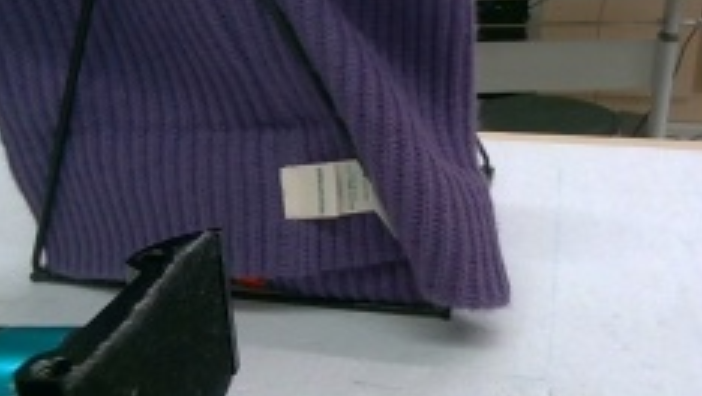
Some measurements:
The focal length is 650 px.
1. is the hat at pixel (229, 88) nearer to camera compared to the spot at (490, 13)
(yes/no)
yes
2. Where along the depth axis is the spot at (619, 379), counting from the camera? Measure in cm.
21.0 cm
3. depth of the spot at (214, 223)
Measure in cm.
26.8 cm
